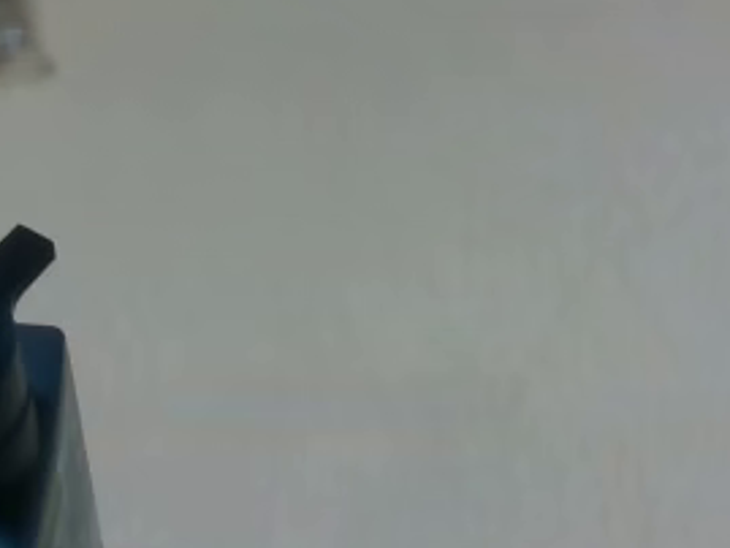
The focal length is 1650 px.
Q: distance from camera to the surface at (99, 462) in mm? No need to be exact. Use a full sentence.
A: From the viewpoint of this photo, the surface at (99, 462) is 436 mm away.
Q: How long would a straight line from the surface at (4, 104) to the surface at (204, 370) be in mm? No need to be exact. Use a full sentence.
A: From the surface at (4, 104) to the surface at (204, 370) it is 122 mm.
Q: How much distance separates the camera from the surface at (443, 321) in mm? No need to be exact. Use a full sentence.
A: The surface at (443, 321) is at a depth of 469 mm.
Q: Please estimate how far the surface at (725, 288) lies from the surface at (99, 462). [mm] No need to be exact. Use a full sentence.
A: Going straight from the surface at (725, 288) to the surface at (99, 462) covers 184 mm.
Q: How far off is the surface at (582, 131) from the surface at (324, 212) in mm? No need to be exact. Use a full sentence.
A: The distance separating the surface at (324, 212) and the surface at (582, 131) is roughly 87 mm.
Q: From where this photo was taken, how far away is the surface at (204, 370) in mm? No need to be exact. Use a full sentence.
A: The range from the camera to the surface at (204, 370) is 456 mm.
